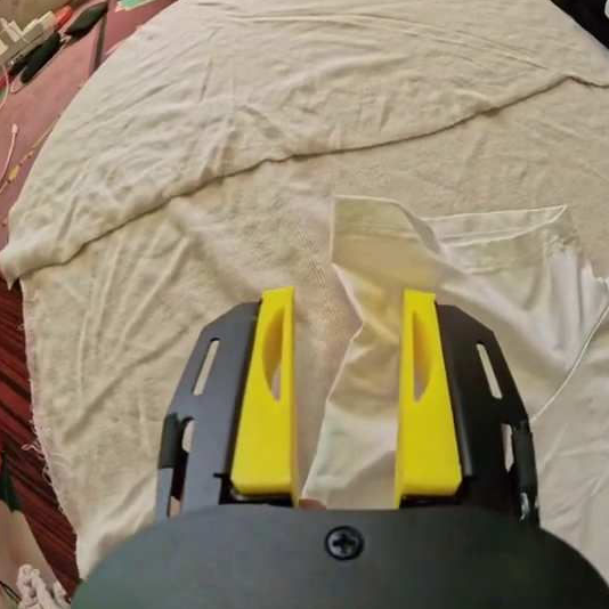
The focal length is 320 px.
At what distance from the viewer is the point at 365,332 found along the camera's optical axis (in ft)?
0.545

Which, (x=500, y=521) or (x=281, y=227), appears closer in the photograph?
(x=500, y=521)

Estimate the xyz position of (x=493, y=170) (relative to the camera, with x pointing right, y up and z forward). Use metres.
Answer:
(0.130, 0.095, 0.186)

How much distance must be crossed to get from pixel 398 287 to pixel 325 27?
277 millimetres

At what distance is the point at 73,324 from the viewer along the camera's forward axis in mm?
207

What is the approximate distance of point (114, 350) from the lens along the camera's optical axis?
19.6 cm

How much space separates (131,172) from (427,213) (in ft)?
0.745

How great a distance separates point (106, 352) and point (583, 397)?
30.8cm

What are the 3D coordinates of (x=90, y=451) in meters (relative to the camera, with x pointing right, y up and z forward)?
(-0.151, -0.100, 0.183)

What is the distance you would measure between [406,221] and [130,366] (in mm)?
188

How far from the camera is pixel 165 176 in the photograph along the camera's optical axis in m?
0.220

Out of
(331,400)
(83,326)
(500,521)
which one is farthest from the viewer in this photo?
(83,326)

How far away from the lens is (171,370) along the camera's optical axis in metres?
0.188

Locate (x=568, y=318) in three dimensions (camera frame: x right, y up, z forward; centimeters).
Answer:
(16.1, -1.0, 15.3)

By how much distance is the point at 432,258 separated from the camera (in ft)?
0.518

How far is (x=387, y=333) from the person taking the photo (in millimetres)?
165

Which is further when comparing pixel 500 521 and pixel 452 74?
pixel 452 74

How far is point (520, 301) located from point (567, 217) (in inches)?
3.21

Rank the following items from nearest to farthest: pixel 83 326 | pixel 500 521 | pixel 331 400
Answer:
pixel 500 521 → pixel 331 400 → pixel 83 326

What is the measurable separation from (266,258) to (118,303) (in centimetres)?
11.0

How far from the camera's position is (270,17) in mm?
262

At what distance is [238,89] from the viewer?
0.234 metres

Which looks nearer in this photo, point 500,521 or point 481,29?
point 500,521
